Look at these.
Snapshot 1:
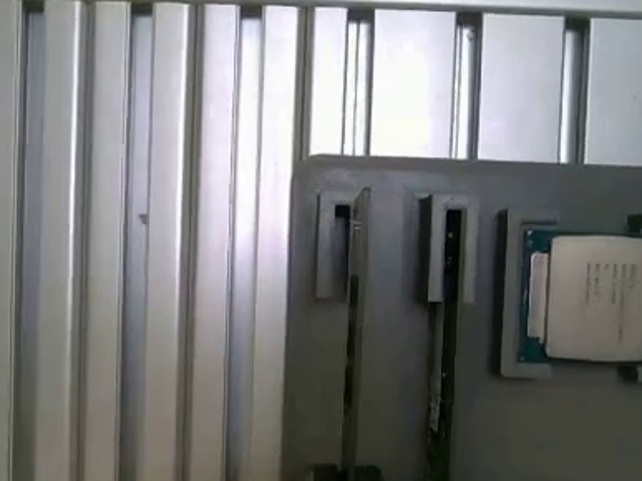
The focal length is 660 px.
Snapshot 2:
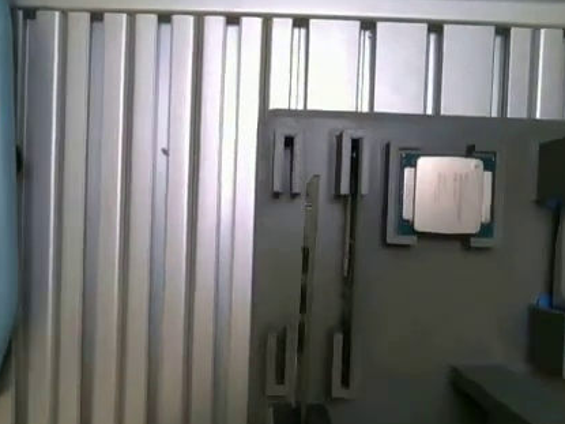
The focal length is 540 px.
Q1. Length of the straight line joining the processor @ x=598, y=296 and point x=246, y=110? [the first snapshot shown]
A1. Looks like 140 millimetres.

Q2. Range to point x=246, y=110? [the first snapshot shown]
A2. Its depth is about 246 millimetres.

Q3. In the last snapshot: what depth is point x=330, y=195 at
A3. That's 310 millimetres.

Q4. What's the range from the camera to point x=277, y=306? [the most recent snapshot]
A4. It's roughly 306 millimetres from the lens.

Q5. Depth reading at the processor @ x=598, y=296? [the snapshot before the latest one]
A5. The processor @ x=598, y=296 sits about 220 millimetres away.

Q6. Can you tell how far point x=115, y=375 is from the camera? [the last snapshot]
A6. Somewhere near 308 millimetres.

